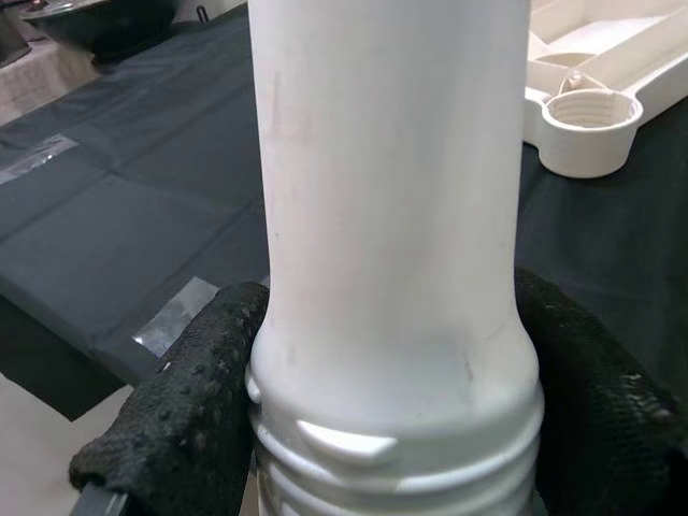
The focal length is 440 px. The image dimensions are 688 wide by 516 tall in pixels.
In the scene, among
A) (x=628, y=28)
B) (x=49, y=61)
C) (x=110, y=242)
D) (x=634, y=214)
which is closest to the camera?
(x=634, y=214)

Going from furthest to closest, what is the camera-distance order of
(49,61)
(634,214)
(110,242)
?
1. (49,61)
2. (110,242)
3. (634,214)

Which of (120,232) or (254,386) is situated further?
(120,232)

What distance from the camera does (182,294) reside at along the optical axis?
0.985 feet

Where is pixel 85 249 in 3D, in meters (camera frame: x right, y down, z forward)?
(-0.219, -0.008, 0.365)

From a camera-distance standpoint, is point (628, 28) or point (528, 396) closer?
point (528, 396)

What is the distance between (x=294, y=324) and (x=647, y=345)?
20.6 centimetres

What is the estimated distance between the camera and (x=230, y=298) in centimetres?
8.1

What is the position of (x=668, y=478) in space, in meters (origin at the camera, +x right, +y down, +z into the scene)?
(0.039, 0.026, 0.051)

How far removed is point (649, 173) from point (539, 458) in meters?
0.290

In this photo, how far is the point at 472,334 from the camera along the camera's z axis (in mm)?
60

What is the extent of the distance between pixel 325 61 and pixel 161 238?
13.14 inches

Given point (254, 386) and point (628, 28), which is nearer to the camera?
point (254, 386)

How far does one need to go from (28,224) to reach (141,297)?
0.203 meters

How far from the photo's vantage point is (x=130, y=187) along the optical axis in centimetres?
42.7

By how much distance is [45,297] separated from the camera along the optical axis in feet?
1.087

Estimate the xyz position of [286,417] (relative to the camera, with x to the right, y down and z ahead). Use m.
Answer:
(-0.008, 0.023, 0.062)

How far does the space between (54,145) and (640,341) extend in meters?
0.639

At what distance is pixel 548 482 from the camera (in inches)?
2.54

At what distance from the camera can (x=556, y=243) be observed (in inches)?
10.13

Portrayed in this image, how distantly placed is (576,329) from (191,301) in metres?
0.267

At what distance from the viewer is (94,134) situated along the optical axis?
54.7cm

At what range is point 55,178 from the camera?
1.559ft
